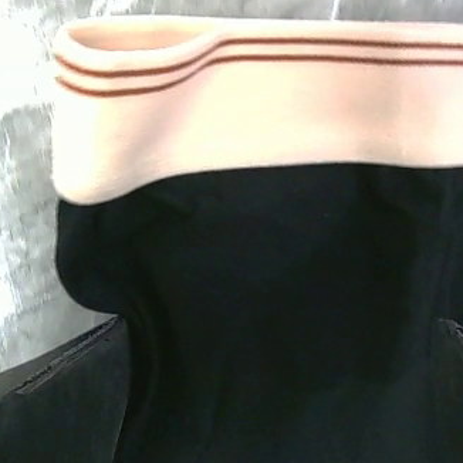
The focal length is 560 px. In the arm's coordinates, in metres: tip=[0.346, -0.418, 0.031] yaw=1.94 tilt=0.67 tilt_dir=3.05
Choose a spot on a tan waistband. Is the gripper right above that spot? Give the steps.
Tan waistband: pixel (161, 95)
Going straight down, the gripper lands at: (268, 311)
Error right in the image ≈ -0.027 m
Error up in the image ≈ 0.060 m
Image right, in the arm's axes = (cos(yaw), sin(yaw)) = (cos(1.94), sin(1.94)) = (-0.361, 0.933)
Image up, in the arm's axes = (-sin(yaw), cos(yaw)) = (-0.933, -0.361)
Move = error right × image right + error up × image up = -0.027 × (-0.361, 0.933) + 0.060 × (-0.933, -0.361) = (-0.046, -0.047) m
New position = tip + move = (0.346, -0.418) + (-0.046, -0.047) = (0.300, -0.465) m
Length of the move = √((-0.046)² + (-0.047)²) = 0.066 m
Lined up (within 0.02 m)? 0.066 ≥ 0.02, so no
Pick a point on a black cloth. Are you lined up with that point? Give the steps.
Black cloth: pixel (281, 294)
Going straight down, the gripper lands at: (268, 311)
Error right in the image ≈ 0.004 m
Error up in the image ≈ 0.005 m
Image right, in the arm's axes = (cos(yaw), sin(yaw)) = (cos(1.94), sin(1.94)) = (-0.361, 0.933)
Image up, in the arm's axes = (-sin(yaw), cos(yaw)) = (-0.933, -0.361)
Move = error right × image right + error up × image up = 0.004 × (-0.361, 0.933) + 0.005 × (-0.933, -0.361) = (-0.006, 0.002) m
New position = tip + move = (0.346, -0.418) + (-0.006, 0.002) = (0.340, -0.416) m
Length of the move = √((-0.006)² + 0.002²) = 0.006 m
Lined up (within 0.02 m)? 0.006 < 0.02, so yes
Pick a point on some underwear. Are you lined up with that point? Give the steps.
Underwear: pixel (294, 195)
Going straight down, the gripper lands at: (268, 311)
Error right in the image ≈ 0.008 m
Error up in the image ≈ 0.034 m
Image right, in the arm's axes = (cos(yaw), sin(yaw)) = (cos(1.94), sin(1.94)) = (-0.361, 0.933)
Image up, in the arm's axes = (-sin(yaw), cos(yaw)) = (-0.933, -0.361)
Move = error right × image right + error up × image up = 0.008 × (-0.361, 0.933) + 0.034 × (-0.933, -0.361) = (-0.035, -0.005) m
New position = tip + move = (0.346, -0.418) + (-0.035, -0.005) = (0.311, -0.423) m
Length of the move = √((-0.035)² + (-0.005)²) = 0.035 m
Lined up (within 0.02 m)? 0.035 ≥ 0.02, so no
